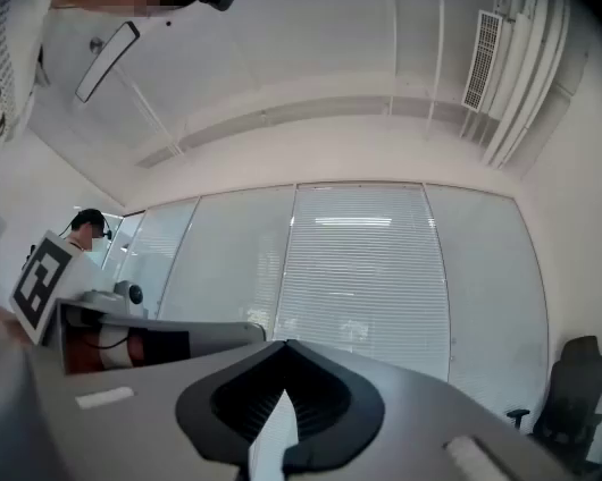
Find the distance between the blinds located at (x=362, y=275) and the camera. [centimetres] No need to be exact. Answer in JSON.
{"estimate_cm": 100}

what depth is the spot at pixel (x=351, y=288) at
[centimetres] No need to be exact. Answer in JSON.
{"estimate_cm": 97}

Quick check: how far is the spot at pixel (x=205, y=108) from the blinds located at (x=362, y=275) (centimetres)? No need to be exact. Answer in JSON.
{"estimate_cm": 229}

How far is the spot at pixel (x=155, y=190) to the spot at pixel (x=419, y=244) (centimetres)? No need to be exact. Answer in JSON.
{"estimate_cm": 285}

How far away from the viewer does the spot at pixel (x=243, y=304) sit (centimetres)? No need to be exact. Answer in JSON.
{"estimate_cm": 99}

What's the length of the vector from the spot at pixel (x=351, y=288) to the spot at pixel (x=243, y=304) (centimetres)? No need to be exact. Answer in JSON.
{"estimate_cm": 67}

Could you work out the distance between the spot at pixel (x=356, y=238) and the spot at pixel (x=434, y=277) (centimetres)? No need to be exact. Answer in JSON.
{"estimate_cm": 57}

Compute the depth of the spot at pixel (x=434, y=277) in camera coordinates. [centimetres] No need to be exact. Answer in JSON.
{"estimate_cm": 93}

